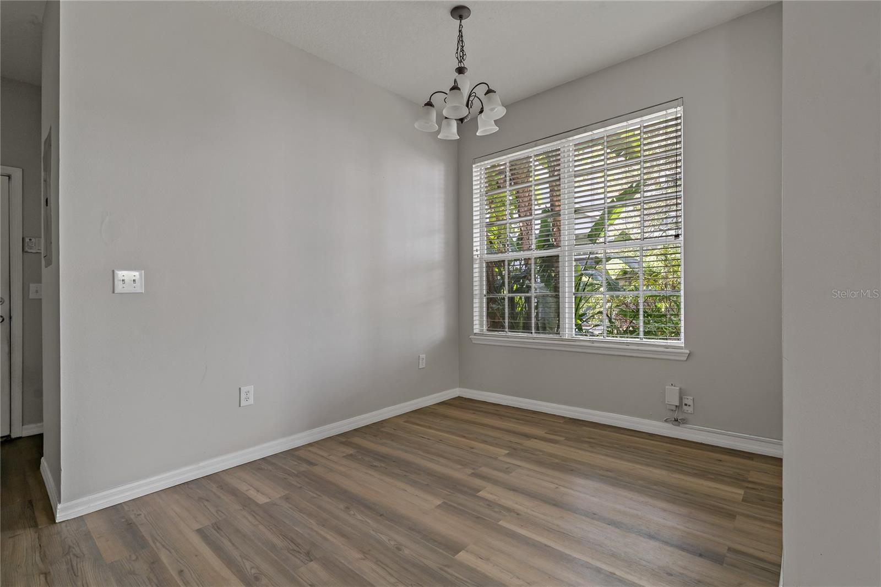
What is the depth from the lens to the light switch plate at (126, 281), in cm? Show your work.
Opposite edges: (113, 281), (144, 281)
Actual size across the view ≈ 15.5 cm
Size in the image = 144 − 113 = 31 px
Focal length ≈ 430 px
Distance from the camera = focal length × actual size / size in the image = 430 × 15.5 / 31 = 215.0 cm
